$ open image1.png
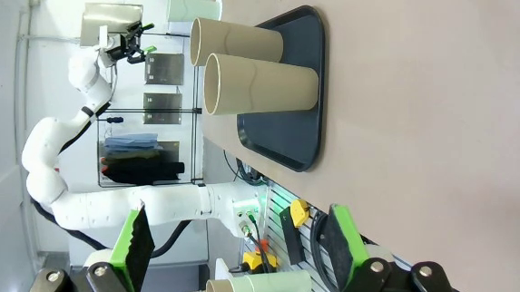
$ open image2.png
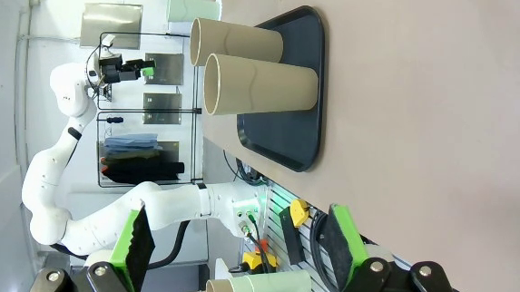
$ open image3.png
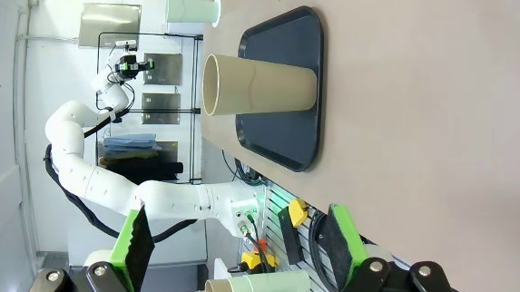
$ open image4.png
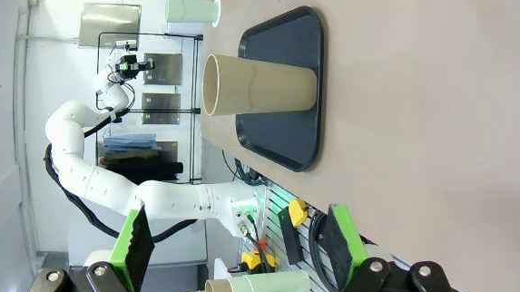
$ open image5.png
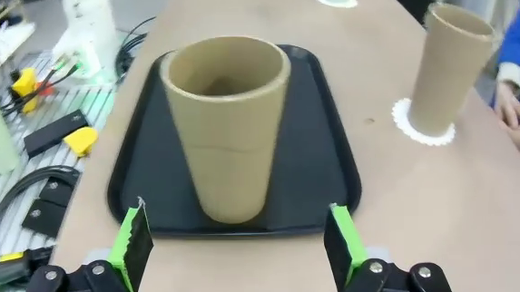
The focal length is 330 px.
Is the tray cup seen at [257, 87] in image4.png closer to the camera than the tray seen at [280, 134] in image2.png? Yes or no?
yes
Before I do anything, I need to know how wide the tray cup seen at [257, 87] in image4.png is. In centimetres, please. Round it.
7
